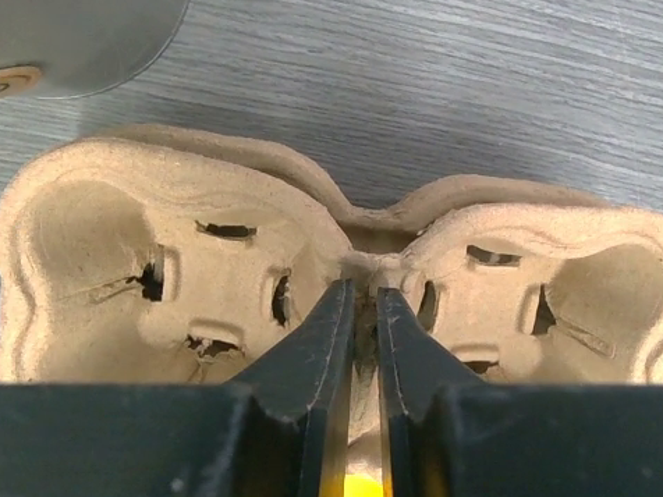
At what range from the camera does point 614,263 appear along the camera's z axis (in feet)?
0.565

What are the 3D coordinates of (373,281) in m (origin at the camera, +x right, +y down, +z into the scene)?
(0.011, 0.009, 0.142)

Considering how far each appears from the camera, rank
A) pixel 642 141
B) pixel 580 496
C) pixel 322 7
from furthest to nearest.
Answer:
pixel 642 141 → pixel 322 7 → pixel 580 496

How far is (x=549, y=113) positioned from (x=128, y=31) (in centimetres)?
16.7

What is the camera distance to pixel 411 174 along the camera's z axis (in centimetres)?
22.8

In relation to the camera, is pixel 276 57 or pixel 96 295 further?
pixel 276 57

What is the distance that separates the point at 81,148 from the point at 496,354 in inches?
5.98

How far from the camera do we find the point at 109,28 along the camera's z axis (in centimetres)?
14.4

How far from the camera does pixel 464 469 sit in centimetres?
3.4

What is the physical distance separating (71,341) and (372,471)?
10.0 centimetres

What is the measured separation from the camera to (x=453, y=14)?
0.214 meters

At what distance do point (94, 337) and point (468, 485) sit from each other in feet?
0.557

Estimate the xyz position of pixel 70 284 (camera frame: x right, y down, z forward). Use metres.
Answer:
(-0.078, 0.011, 0.170)

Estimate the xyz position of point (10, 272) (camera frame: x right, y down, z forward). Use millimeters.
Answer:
(-88, 6, 155)

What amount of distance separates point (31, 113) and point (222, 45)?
0.245ft

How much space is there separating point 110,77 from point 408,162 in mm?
116

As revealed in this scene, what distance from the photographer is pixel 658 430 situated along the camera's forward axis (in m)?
0.032

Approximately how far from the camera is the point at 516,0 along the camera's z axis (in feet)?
0.705

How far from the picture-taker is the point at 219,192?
5.80 inches

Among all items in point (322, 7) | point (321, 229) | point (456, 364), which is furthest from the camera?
point (322, 7)

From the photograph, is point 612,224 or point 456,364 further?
point 612,224

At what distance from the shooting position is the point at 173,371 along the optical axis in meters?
0.199

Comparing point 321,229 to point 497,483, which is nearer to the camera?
point 497,483
